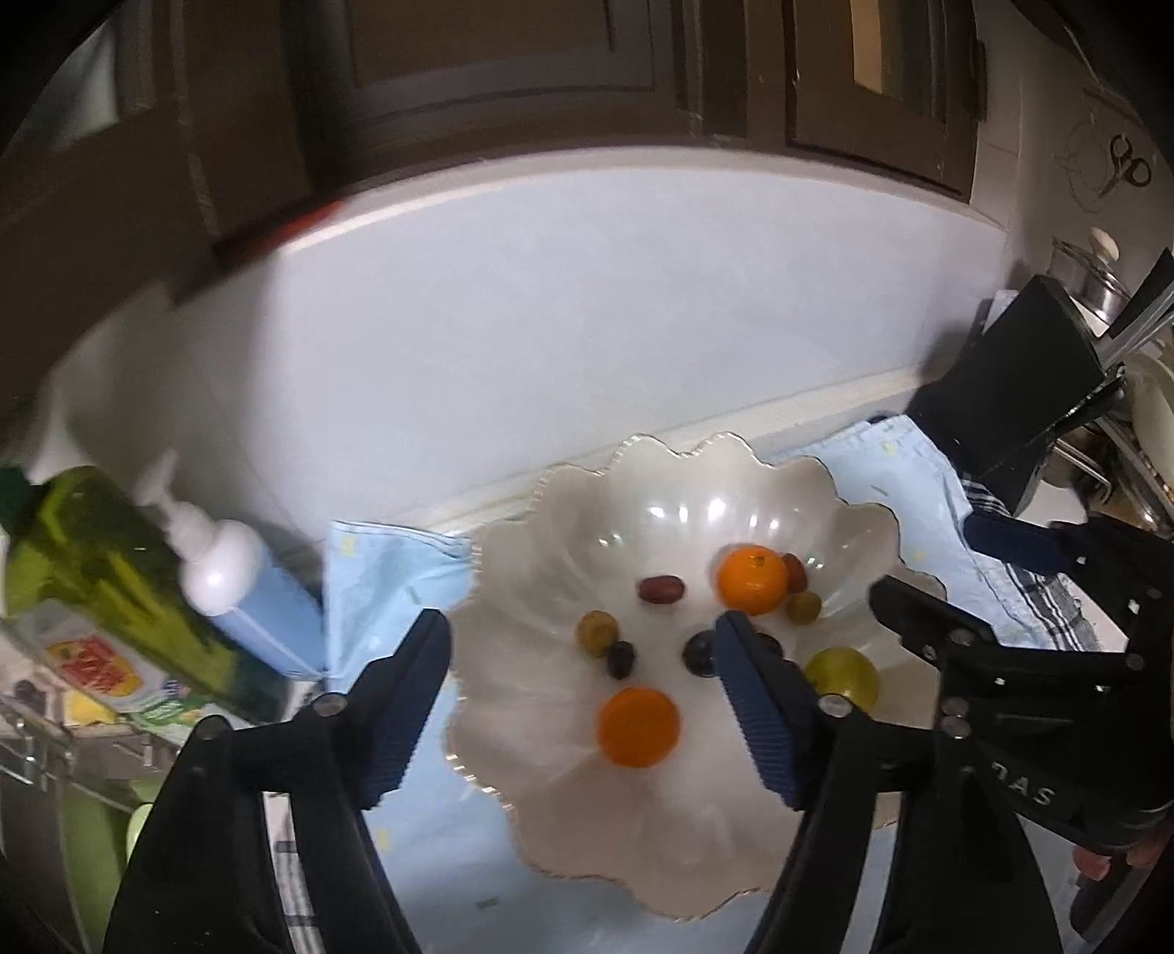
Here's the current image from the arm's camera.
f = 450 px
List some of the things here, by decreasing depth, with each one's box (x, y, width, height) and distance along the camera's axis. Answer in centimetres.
- white scalloped bowl: [448, 434, 496, 485], 30.4 cm
- orange fruit: [716, 545, 73, 71], 25.8 cm
- yellow-green fruit: [575, 610, 44, 48], 25.6 cm
- dark purple grape: [605, 640, 31, 40], 25.0 cm
- dark purple grape: [682, 630, 33, 48], 24.2 cm
- orange fruit: [597, 687, 83, 81], 20.3 cm
- yellow-green fruit: [803, 647, 77, 66], 19.6 cm

